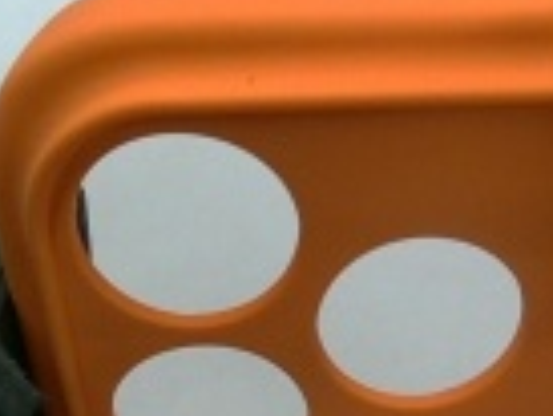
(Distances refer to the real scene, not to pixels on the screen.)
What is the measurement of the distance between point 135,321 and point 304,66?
0.03 m

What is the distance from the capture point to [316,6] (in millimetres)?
59

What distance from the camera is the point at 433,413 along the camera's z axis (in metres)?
0.07

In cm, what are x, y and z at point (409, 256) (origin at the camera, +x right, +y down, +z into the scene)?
(4.2, 1.5, 27.0)

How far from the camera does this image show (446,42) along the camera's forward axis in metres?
0.06

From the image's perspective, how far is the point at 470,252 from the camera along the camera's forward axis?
0.905 feet

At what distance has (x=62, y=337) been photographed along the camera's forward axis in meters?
0.07

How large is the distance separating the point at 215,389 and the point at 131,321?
0.16 meters

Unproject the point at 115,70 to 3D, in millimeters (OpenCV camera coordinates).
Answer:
(-11, -9, 60)

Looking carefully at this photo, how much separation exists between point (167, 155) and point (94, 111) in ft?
0.71

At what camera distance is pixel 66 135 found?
0.06m

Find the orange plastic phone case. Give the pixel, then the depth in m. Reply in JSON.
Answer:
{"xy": [454, 413], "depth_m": 0.074}

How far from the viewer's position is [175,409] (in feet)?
0.74

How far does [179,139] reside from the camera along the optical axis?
0.28 m
